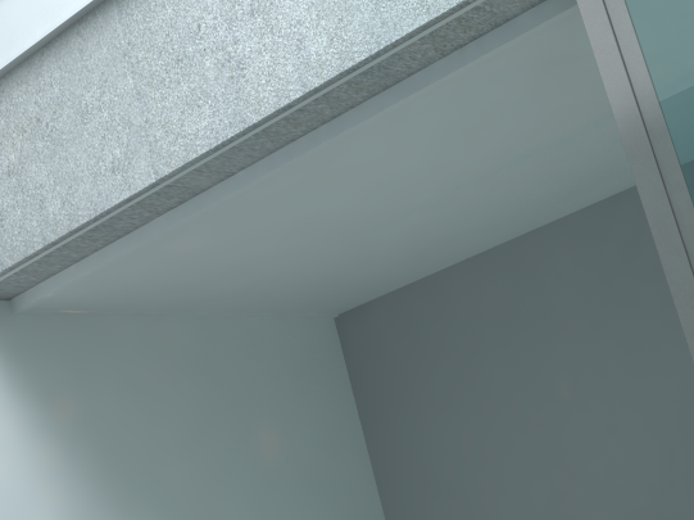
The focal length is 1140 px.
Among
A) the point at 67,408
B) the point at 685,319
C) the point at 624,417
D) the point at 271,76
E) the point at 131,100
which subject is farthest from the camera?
the point at 624,417

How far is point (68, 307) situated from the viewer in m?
4.24

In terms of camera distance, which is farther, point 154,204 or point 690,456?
point 690,456

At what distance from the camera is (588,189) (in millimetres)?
4445

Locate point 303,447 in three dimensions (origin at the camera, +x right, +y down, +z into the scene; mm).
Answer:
(-190, 826, 5019)

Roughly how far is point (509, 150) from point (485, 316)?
1377mm

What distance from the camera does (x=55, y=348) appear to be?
4206 millimetres

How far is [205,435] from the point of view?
15.1 feet

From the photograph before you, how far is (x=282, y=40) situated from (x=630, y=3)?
3.27ft

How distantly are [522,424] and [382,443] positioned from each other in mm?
760

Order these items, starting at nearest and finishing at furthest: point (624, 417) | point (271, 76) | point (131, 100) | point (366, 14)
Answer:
1. point (366, 14)
2. point (271, 76)
3. point (131, 100)
4. point (624, 417)

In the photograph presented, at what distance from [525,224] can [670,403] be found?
95 centimetres

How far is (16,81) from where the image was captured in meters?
3.81

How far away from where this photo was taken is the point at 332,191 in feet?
12.2

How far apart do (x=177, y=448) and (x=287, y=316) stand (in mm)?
982

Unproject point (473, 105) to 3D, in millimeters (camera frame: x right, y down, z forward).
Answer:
(367, -444, 3274)

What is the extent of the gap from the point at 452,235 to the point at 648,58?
220cm

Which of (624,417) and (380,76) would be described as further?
(624,417)

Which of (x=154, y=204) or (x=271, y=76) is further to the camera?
(x=154, y=204)

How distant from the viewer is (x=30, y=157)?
3744mm

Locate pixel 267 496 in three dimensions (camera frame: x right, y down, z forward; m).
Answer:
(-0.33, 0.98, 4.75)

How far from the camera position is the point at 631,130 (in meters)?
2.45

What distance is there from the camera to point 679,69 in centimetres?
240
